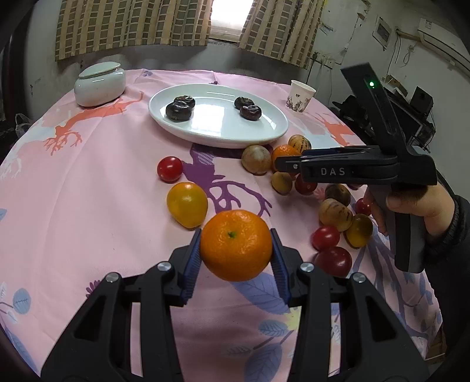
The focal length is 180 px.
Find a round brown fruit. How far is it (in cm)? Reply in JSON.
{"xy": [255, 157], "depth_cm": 22.4}
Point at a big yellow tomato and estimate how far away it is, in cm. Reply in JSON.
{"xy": [186, 200], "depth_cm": 15.1}
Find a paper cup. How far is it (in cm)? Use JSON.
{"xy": [301, 94], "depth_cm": 39.8}
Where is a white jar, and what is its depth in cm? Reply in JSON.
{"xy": [100, 84], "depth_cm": 25.6}
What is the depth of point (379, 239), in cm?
20.5
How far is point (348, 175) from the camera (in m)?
0.121
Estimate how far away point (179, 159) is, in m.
0.199
